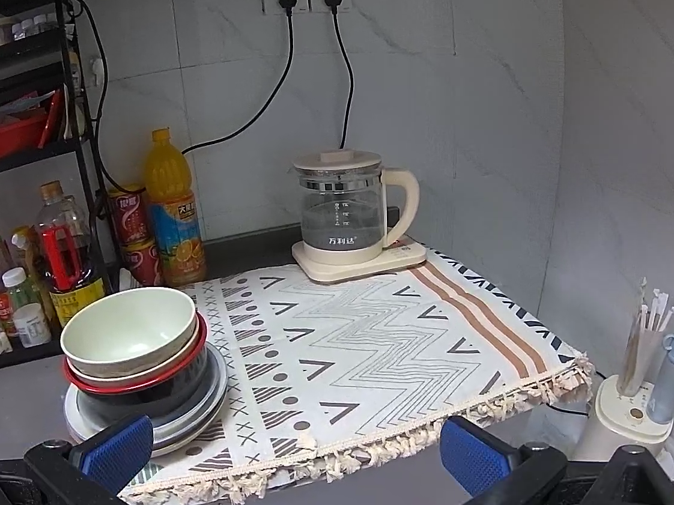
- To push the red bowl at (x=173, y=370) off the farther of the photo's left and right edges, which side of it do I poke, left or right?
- Left
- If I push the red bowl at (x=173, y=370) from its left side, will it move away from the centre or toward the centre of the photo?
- Toward the centre
